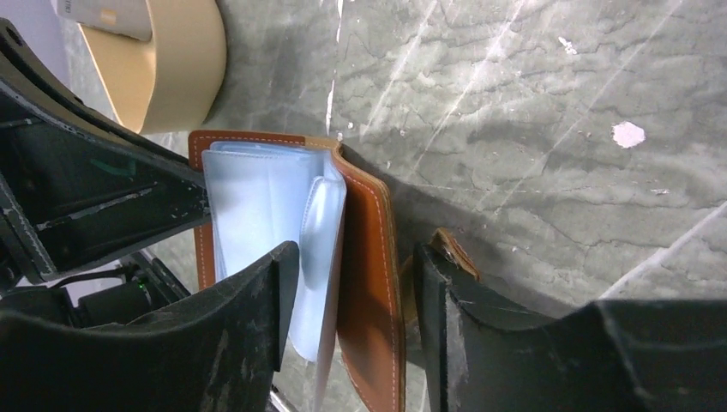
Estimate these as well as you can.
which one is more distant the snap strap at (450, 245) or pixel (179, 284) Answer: Pixel (179, 284) is the more distant one.
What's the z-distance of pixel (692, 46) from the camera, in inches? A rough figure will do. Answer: The camera is 3 inches from pixel (692, 46).
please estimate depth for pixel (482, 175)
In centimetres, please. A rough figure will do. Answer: Its depth is about 13 centimetres.
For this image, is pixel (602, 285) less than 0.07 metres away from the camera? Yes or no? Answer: No
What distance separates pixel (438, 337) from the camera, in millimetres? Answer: I'd say 107 millimetres.
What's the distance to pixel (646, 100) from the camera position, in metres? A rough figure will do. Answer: 0.10 metres from the camera.
